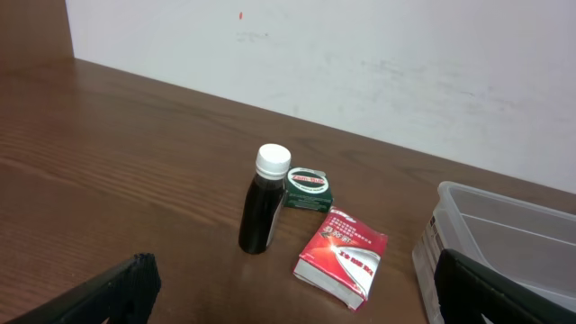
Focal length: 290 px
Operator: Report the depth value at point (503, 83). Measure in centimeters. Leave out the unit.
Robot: 52.7
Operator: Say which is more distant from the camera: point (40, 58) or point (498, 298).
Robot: point (40, 58)
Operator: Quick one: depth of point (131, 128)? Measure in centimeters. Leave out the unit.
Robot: 45.2
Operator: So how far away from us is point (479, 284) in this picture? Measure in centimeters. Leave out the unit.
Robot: 7.3
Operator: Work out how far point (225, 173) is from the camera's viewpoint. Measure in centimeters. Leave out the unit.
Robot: 40.8
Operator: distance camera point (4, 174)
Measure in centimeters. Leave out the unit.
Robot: 31.7
